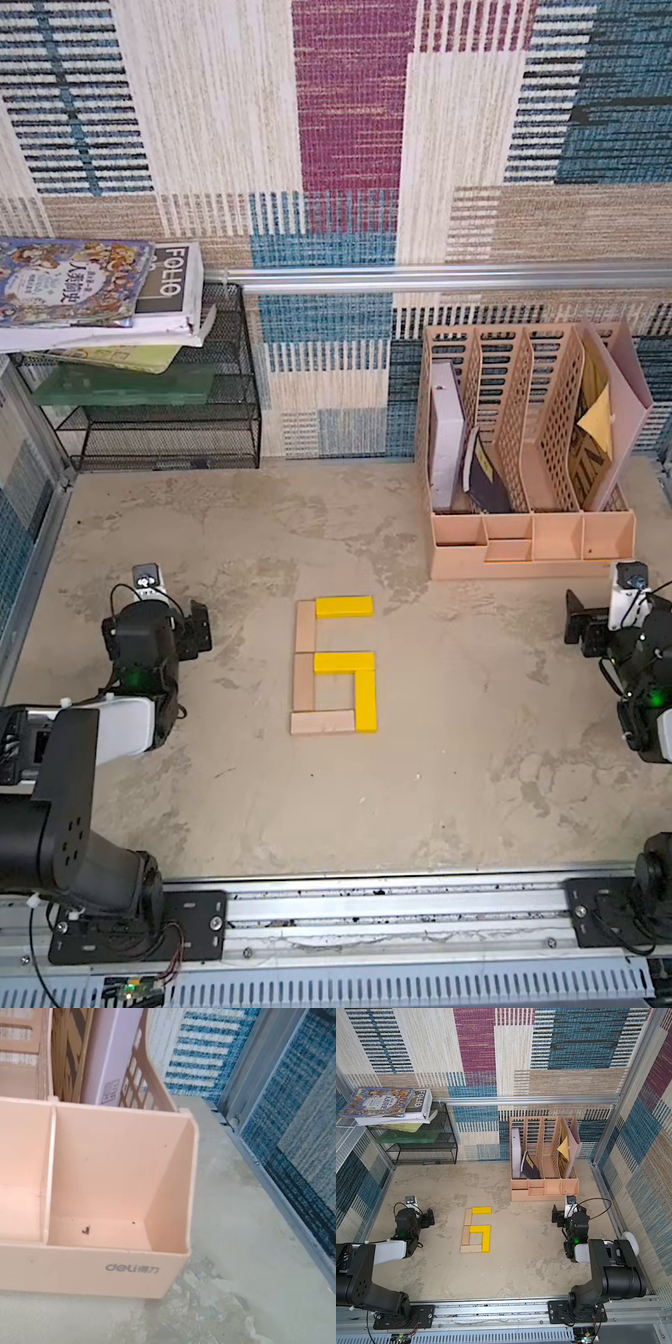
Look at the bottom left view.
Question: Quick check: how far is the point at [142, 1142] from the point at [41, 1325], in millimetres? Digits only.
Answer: 122

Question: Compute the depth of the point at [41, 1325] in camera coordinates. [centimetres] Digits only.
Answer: 19

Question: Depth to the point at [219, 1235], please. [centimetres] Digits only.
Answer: 31

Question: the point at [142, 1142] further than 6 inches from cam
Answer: yes

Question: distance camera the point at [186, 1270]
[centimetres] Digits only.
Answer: 27

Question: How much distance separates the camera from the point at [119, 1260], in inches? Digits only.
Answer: 8

